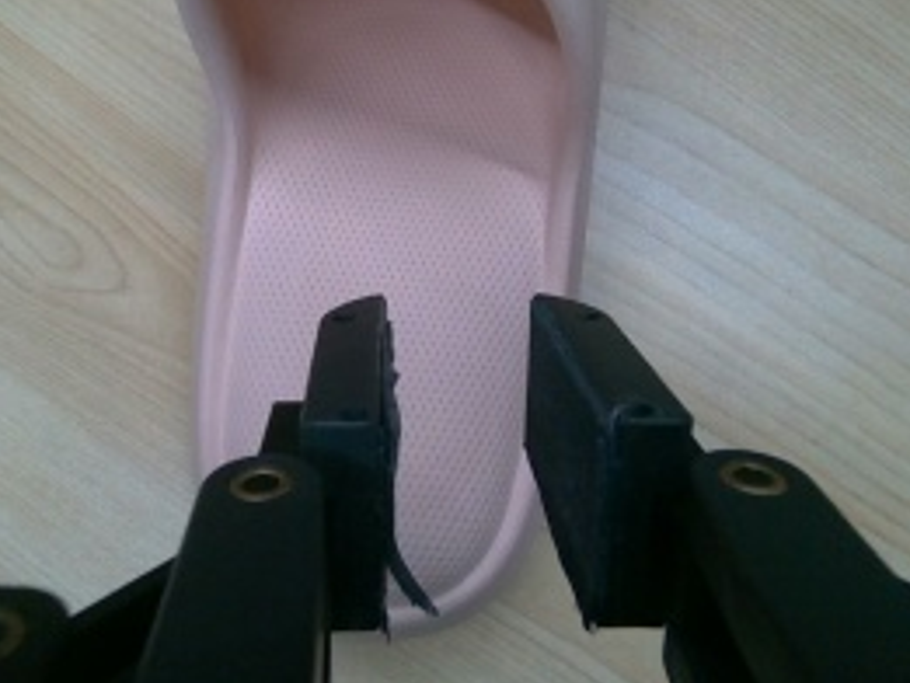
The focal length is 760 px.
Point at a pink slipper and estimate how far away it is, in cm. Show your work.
Pixel: (388, 1)
Edges: (207, 250), (577, 250)
Apparent size = 577 - 207 = 370 px
Physical size: about 8.4 cm
Distance from the camera = focal length * physical size / apparent size = 760 * 8.4 / 370 = 17.3 cm
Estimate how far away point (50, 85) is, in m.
0.211
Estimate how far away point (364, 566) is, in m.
0.079
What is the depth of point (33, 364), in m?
0.200
